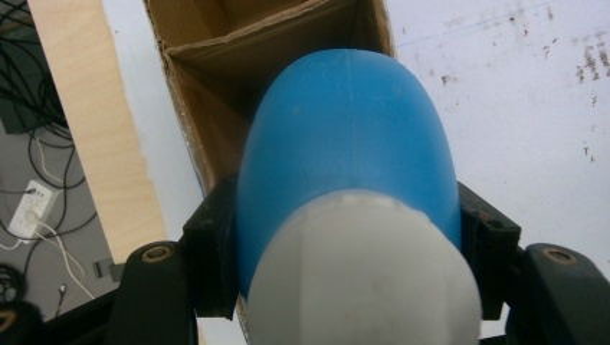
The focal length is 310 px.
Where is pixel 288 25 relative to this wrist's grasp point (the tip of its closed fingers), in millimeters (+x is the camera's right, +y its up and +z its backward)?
(-17, 76, -31)

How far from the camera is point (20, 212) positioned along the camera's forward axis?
109.4 cm

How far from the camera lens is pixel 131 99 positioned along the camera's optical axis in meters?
0.322

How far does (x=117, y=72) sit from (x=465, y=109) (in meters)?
0.353

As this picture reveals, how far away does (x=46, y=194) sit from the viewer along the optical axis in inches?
42.37

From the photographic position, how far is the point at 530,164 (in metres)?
0.289

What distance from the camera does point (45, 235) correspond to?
1.095 meters

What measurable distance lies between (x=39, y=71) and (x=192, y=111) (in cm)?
118.3

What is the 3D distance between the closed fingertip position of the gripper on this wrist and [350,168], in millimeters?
53

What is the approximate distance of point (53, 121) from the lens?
1.011m

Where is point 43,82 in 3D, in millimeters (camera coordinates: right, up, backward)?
(-835, 288, -989)

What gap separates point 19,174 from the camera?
1.078 meters

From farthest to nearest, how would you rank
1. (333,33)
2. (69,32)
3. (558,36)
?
(69,32) > (558,36) > (333,33)

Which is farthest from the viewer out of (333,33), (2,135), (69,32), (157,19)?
(2,135)

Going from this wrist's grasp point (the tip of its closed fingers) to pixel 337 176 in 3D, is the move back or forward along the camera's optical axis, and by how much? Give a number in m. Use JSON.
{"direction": "back", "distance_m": 0.053}

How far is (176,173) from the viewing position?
325mm

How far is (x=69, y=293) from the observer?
1.114m

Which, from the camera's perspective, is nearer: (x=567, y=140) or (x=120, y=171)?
(x=567, y=140)

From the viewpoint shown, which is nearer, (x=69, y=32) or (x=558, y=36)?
(x=558, y=36)

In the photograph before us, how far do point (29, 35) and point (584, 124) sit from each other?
1.371m

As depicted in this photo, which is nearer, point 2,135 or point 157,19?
point 157,19

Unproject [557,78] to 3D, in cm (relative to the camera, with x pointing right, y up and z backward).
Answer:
(22.7, 8.5, -27.9)

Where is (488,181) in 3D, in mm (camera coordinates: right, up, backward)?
(173, -8, -293)

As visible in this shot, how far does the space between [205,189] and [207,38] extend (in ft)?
0.375

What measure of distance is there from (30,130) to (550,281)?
1.381 metres

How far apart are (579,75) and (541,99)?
1.43 inches

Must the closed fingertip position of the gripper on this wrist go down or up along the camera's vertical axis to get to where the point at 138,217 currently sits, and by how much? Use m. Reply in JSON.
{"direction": "down", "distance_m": 0.043}
